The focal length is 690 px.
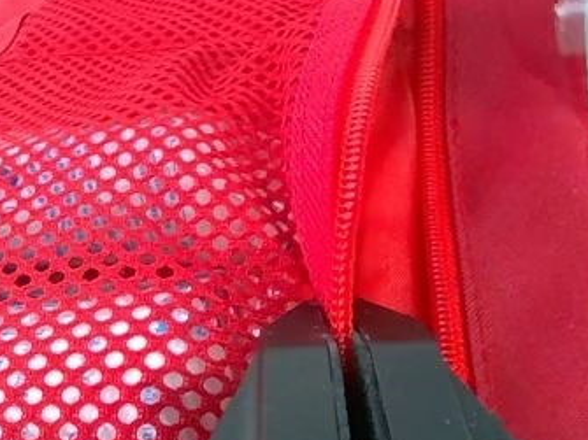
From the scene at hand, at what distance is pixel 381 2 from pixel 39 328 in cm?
9.6

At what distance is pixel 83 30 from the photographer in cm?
17.7

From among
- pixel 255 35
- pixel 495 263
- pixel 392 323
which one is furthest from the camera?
pixel 255 35

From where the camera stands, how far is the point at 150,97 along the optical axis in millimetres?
144

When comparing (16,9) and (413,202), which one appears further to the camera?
(16,9)

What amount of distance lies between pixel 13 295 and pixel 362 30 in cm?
8.4

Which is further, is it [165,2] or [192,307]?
[165,2]

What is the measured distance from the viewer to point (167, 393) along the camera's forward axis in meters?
0.097

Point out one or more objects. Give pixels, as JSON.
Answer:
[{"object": "zip", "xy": [364, 170]}]

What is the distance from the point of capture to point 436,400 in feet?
0.222

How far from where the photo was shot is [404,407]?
0.218 ft

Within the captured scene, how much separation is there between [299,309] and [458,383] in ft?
0.102

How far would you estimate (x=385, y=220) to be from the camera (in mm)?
118

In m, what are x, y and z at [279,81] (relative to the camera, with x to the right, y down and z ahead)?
(-0.003, -0.028, 0.144)

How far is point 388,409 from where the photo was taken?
0.217 ft

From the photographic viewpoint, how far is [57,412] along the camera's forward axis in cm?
9.8

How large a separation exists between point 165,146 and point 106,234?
21 millimetres

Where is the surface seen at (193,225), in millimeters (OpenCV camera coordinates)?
(-17, 1, 116)
